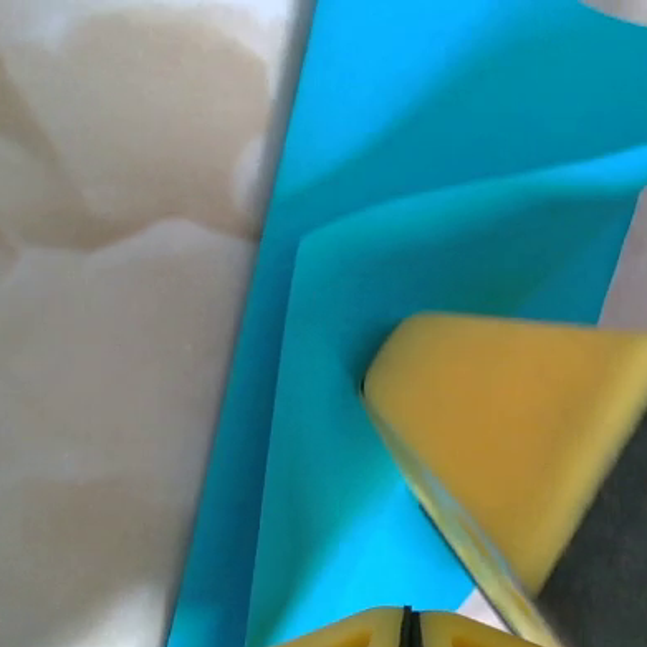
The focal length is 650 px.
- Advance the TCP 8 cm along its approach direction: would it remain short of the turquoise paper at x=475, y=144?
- no
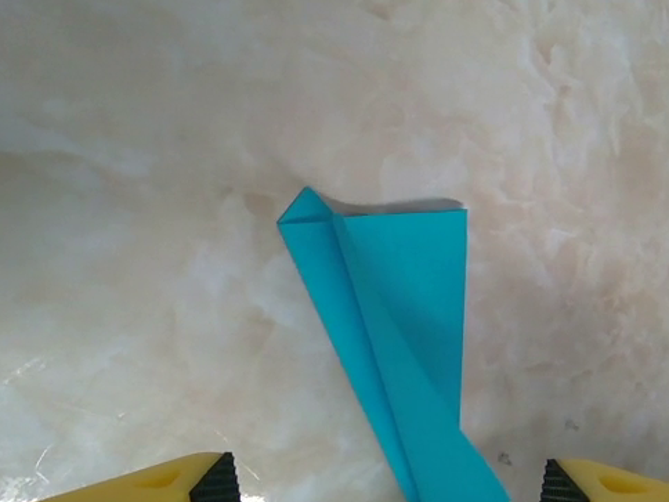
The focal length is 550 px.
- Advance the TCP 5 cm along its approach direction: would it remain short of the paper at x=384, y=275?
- yes
